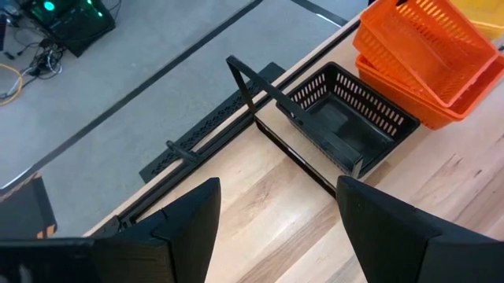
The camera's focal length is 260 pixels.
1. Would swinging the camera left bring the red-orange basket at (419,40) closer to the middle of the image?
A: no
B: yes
A
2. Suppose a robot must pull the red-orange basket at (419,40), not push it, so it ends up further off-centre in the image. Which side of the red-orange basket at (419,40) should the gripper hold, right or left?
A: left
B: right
B
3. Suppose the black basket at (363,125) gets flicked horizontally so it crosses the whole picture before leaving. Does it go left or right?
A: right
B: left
B
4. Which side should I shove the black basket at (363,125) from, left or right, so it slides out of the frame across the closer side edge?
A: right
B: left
B
